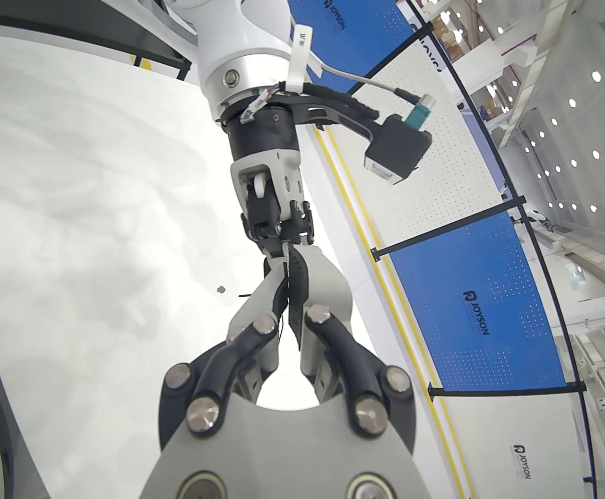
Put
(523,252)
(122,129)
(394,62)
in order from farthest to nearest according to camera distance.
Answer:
(394,62)
(523,252)
(122,129)

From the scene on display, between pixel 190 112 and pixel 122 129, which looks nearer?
pixel 122 129

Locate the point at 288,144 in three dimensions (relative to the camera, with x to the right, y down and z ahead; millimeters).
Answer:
(-4, -86, 184)

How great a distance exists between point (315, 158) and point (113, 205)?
1.797 meters

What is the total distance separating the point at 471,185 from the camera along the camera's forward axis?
1.514 metres

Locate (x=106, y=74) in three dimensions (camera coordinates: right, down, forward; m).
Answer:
(-0.292, -0.282, 0.334)

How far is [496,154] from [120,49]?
1.985m

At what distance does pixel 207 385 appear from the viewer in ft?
0.206

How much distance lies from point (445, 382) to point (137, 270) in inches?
103.69

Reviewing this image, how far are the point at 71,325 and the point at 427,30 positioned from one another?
7.850 ft

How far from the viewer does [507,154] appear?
3931 mm

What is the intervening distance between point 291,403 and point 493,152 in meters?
1.906

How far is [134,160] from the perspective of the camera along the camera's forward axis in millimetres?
327

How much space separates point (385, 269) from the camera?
2.027 m

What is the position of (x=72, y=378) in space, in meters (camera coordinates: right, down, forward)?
(-0.215, 0.123, 0.216)

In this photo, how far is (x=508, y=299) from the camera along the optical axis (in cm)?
157.7

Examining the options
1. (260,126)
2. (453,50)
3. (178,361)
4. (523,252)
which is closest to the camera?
(260,126)

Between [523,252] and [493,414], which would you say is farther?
[493,414]

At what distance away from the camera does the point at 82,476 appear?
193 millimetres

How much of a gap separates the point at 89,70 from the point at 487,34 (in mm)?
5155

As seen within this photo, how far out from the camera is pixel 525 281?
4.873ft

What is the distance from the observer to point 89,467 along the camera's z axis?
0.200 meters
